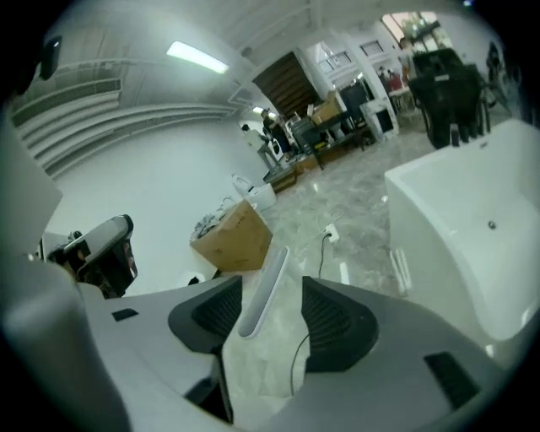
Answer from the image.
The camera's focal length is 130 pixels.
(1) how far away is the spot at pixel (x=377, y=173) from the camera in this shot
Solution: 133cm.
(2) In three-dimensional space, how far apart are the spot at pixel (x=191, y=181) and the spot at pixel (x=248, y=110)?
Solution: 364cm.
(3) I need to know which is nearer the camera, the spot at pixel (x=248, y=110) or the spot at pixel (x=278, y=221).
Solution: The spot at pixel (x=278, y=221).
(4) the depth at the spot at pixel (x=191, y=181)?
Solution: 183cm.
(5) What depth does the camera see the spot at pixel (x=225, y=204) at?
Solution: 194cm.
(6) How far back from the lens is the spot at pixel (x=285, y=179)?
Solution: 304cm.
